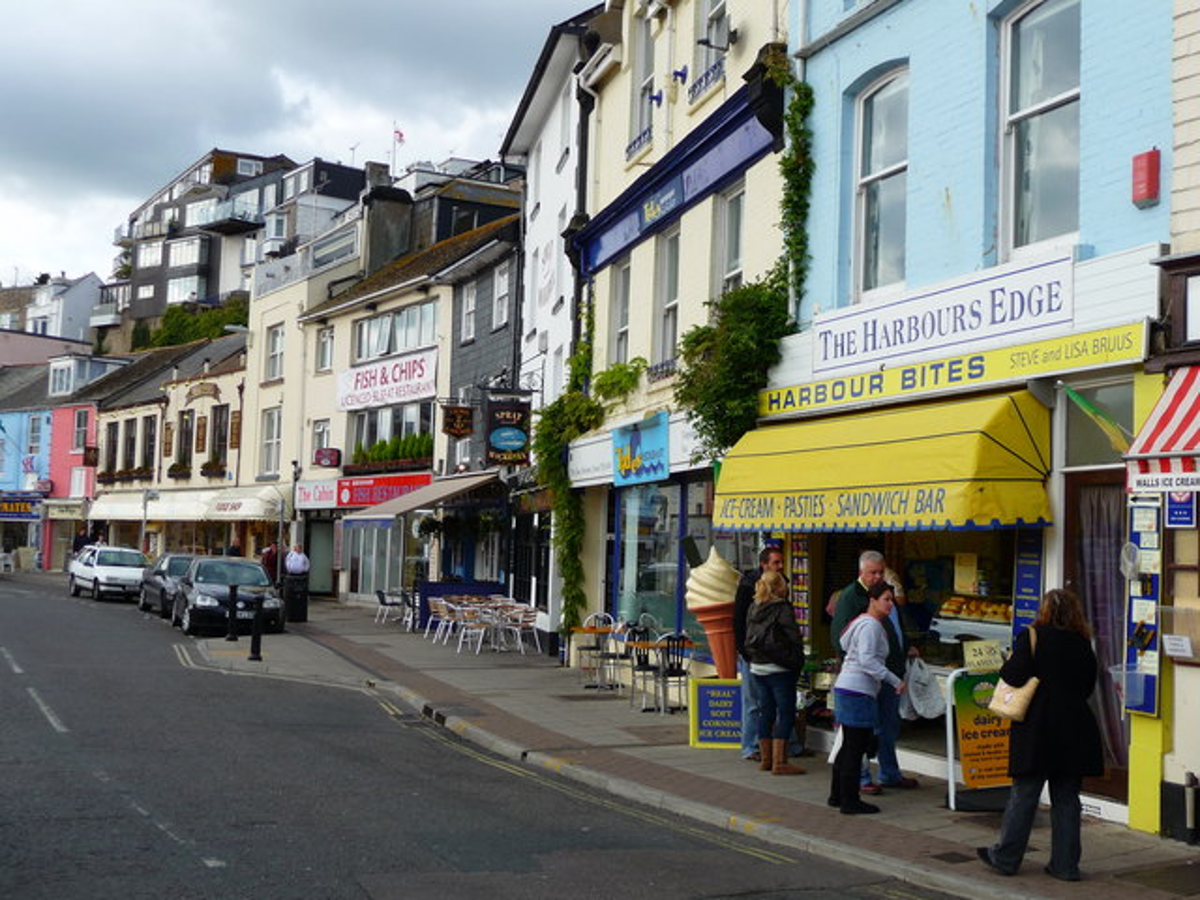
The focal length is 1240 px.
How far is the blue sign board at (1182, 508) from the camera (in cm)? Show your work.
Edges: (1182, 492), (1182, 529)
Physical size ≈ 24.9 cm
Size in the image = 529 − 492 = 37 px
Distance = focal length × physical size ÷ size in the image = 1240 × 24.9 ÷ 37 = 834.5 cm
